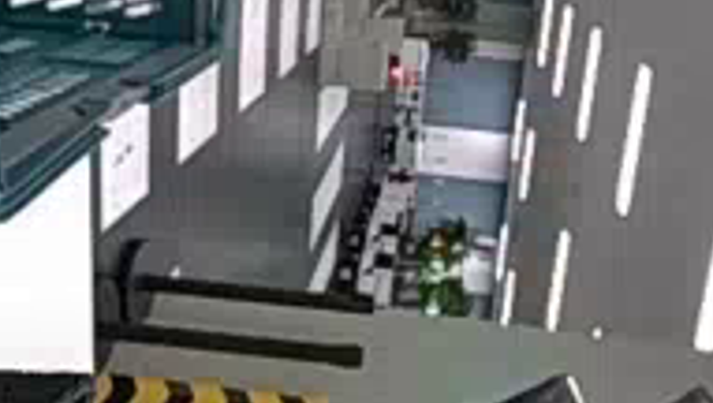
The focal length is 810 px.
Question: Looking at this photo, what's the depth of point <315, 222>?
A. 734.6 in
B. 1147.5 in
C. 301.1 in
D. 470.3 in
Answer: C.

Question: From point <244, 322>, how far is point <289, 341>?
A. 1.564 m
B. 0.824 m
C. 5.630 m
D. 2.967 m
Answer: B.

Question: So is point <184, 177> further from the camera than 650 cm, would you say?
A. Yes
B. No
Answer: B.

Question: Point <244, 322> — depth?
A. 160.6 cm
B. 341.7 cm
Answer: B.

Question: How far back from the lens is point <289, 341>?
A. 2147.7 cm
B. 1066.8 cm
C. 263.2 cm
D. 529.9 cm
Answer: C.

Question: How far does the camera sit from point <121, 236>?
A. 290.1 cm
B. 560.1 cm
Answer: A.

